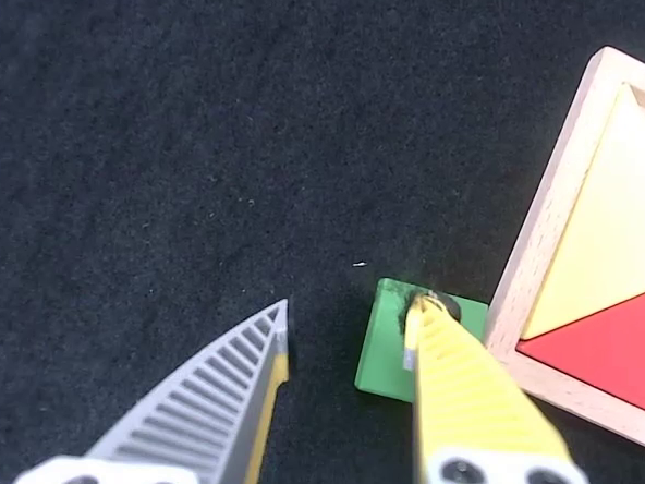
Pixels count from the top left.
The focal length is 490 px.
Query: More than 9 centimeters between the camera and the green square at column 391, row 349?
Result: Yes.
